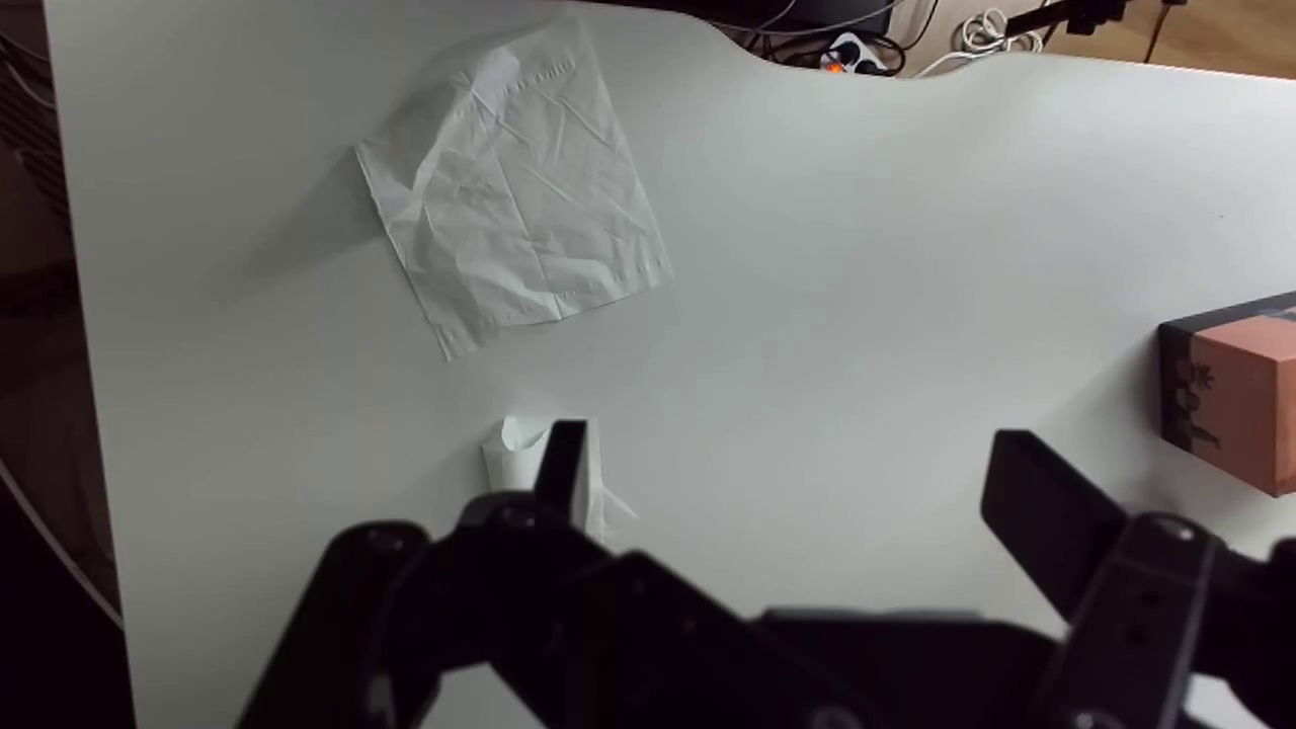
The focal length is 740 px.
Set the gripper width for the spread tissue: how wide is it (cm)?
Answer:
20.6
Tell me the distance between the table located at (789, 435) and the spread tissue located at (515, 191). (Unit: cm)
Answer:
32.1
